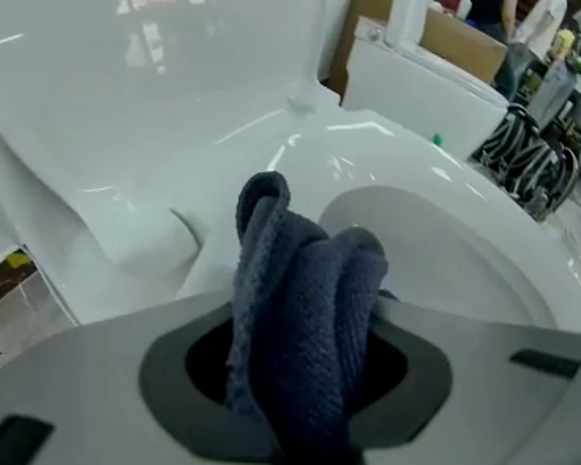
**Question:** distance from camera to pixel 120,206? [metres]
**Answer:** about 0.133 metres

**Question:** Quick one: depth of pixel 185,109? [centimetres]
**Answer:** about 14.9 centimetres

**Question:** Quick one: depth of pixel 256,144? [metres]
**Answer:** about 0.208 metres

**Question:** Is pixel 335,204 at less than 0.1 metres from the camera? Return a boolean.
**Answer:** false

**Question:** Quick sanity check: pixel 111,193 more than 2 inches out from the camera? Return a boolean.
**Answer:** true

